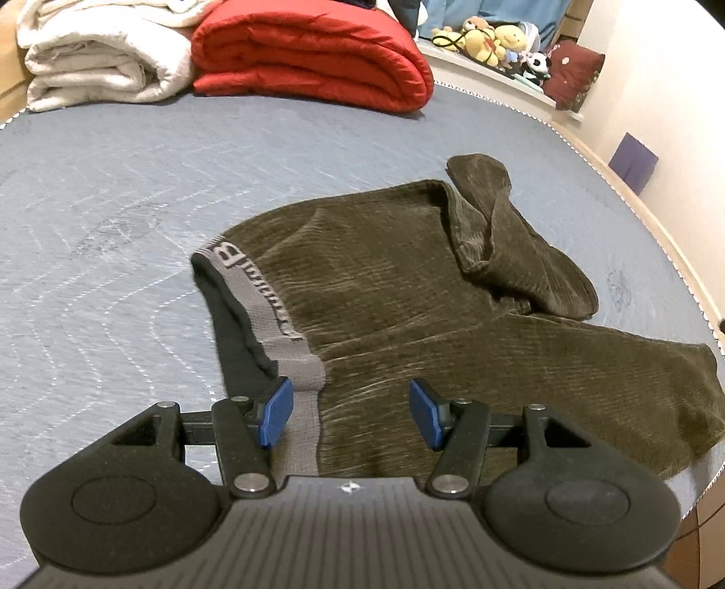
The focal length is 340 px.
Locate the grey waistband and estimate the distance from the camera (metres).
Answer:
(272, 313), 0.278 metres

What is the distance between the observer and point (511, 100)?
1.16m

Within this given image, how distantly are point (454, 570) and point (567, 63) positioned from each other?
1.81 metres

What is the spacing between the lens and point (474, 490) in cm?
6.1

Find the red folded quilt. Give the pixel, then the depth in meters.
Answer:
(317, 59), 0.599 meters

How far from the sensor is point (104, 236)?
31.5 cm

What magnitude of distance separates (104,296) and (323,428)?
0.25m

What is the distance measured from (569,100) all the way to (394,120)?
1.10 meters

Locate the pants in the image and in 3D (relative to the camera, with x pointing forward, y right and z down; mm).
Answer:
(408, 290), at (349, 60, -15)

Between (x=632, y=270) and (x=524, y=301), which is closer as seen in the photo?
(x=524, y=301)

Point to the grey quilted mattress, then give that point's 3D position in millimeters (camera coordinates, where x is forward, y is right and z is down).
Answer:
(113, 204), at (350, -313, -133)

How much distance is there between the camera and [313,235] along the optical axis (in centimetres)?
34.8

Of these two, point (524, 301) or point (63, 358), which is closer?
point (63, 358)

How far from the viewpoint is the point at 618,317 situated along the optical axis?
1.447ft

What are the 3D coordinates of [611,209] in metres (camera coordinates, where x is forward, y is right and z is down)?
(0.780, 0.803, -0.297)

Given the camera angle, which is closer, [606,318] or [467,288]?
[467,288]

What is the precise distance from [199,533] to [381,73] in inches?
32.49

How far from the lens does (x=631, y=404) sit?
315mm

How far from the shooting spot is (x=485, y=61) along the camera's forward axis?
1.10m

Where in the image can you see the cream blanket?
(100, 59)

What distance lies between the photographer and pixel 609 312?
0.44 meters

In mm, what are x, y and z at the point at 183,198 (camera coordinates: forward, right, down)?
(383, -217, -139)
